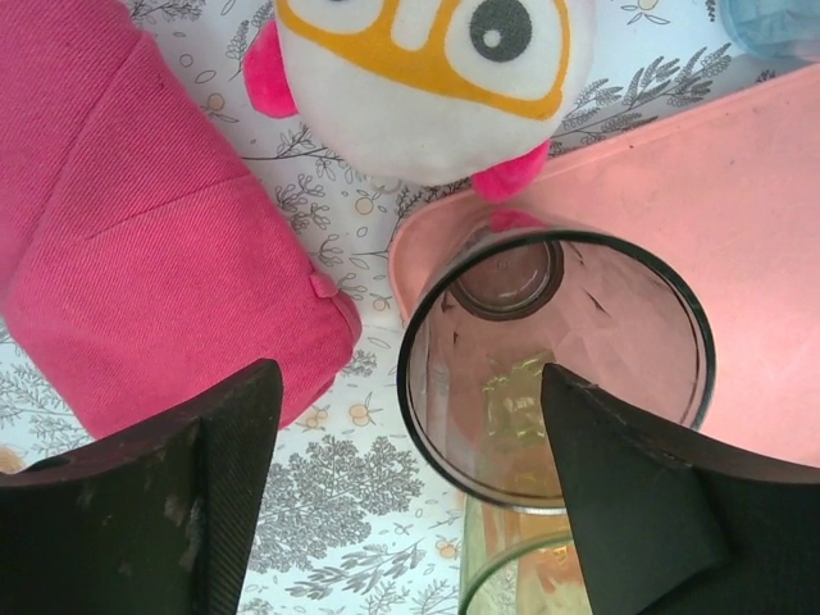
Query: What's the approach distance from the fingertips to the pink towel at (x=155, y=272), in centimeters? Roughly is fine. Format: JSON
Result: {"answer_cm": 6}
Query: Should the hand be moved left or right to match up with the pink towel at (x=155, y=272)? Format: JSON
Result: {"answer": "left"}
